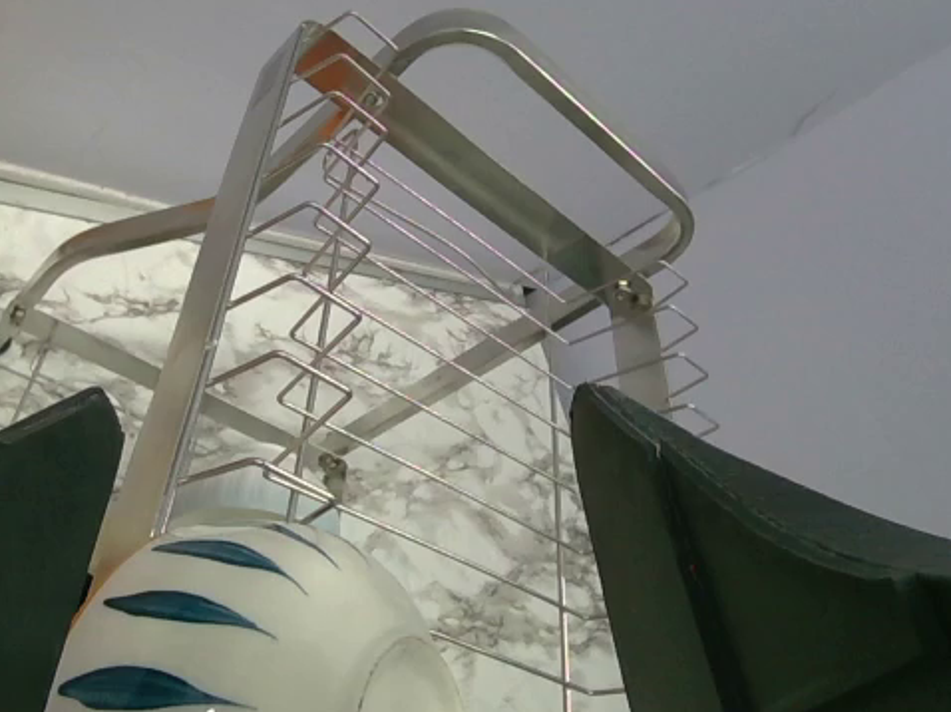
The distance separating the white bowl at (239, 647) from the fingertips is 2 inches.
